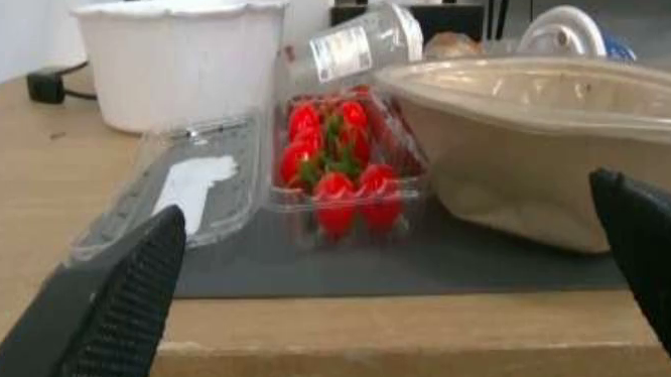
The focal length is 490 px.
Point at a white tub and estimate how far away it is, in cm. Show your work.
Position in the image: (173, 58)
Opposite edges: (92, 69), (276, 54)
Size in the image = √((276 - 92)² + (69 - 54)²) = 185 px
Real size ≈ 17.2 cm
Distance from the camera = focal length · real size / size in the image = 490 · 17.2 / 185 = 45.6 cm
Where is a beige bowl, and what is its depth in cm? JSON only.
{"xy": [513, 132], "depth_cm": 23.1}
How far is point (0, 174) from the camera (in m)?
0.377
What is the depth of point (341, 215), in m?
0.263
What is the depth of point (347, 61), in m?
0.486
